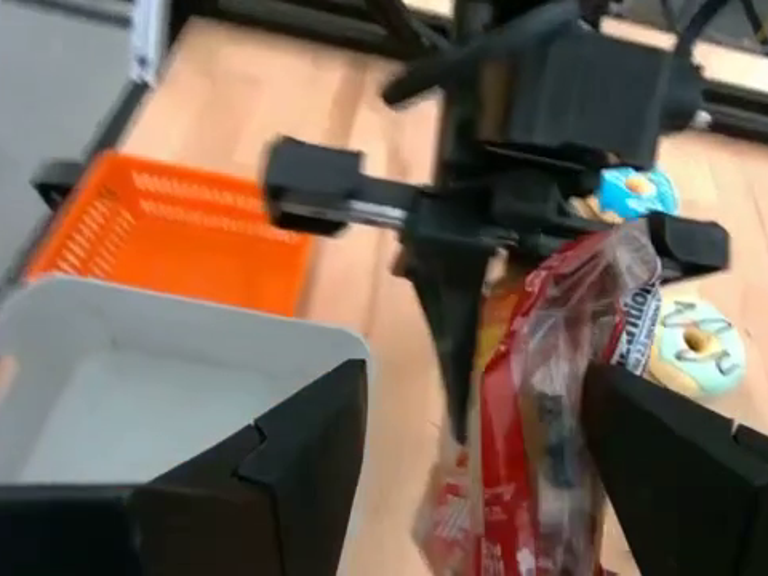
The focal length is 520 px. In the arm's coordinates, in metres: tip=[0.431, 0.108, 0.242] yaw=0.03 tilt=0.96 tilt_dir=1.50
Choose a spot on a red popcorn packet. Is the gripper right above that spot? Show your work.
Red popcorn packet: at (549, 400)
Where the gripper would land: (382, 542)
Gap right in the image ~ 0.015 m
Gap up in the image ~ -0.005 m (measured parallel to the ground, though from here the point appears above the landing spot)
Image right, in the arm's axes = (cos(yaw), sin(yaw)) = (cos(0.03), sin(0.03)) = (1.000, 0.030)
Image up, in the arm's axes = (-sin(yaw), cos(yaw)) = (-0.030, 1.000)
Move = gap right * image right + gap up * image up = 0.015 * (1.000, 0.030) + (-0.005) * (-0.030, 1.000) = (0.015, -0.005) m
New position = tip + move = (0.431, 0.108) + (0.015, -0.005) = (0.446, 0.103) m
Length of the move = sqrt(0.015**2 + (-0.005)**2) = 0.016 m
Lined up (within 0.02 m)? 0.016 < 0.02, so yes
